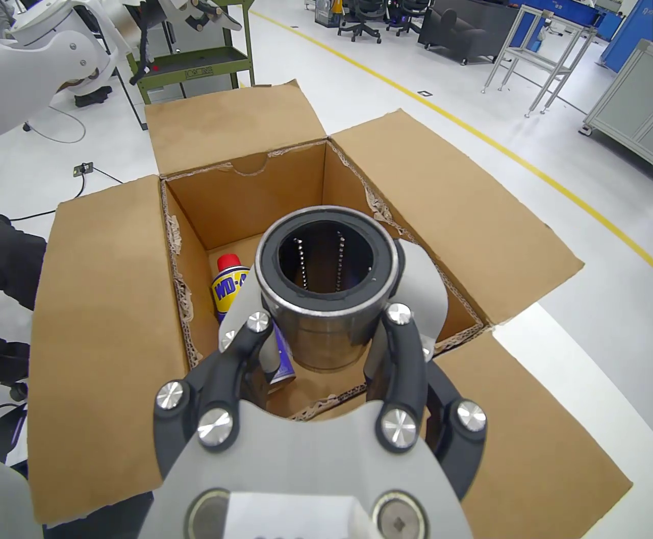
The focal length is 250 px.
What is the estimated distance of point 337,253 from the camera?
11.1cm

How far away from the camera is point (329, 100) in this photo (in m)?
2.157

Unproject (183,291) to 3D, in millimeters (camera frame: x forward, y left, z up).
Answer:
(226, 122, -27)

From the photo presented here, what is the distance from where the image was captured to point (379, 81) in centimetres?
245.1

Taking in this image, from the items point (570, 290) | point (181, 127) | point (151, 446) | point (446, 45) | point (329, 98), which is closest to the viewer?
point (151, 446)

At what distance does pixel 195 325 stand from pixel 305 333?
170 mm

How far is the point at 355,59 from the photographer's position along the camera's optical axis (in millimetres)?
2828

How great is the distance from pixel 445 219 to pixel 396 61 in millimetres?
3686

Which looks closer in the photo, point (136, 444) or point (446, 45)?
point (136, 444)

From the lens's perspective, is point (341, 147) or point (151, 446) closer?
point (151, 446)

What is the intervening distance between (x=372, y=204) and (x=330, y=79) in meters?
2.811

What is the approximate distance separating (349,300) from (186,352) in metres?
0.168

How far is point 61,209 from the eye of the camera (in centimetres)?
26.7

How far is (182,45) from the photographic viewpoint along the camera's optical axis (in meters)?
1.448

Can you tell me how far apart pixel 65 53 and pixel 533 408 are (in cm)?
57.5

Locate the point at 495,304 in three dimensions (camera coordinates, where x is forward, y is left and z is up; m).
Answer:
(0.203, -0.157, -0.036)

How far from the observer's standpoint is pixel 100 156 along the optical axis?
1580 millimetres

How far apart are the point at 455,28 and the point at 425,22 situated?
56.2cm

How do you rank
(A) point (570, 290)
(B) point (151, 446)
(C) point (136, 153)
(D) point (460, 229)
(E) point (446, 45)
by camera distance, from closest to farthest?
(B) point (151, 446) → (D) point (460, 229) → (A) point (570, 290) → (C) point (136, 153) → (E) point (446, 45)

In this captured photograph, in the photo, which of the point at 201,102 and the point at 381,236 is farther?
the point at 201,102

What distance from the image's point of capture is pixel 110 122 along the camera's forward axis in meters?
1.853

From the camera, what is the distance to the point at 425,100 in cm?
224.4

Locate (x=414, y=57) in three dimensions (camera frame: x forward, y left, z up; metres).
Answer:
(2.973, -1.306, 2.666)
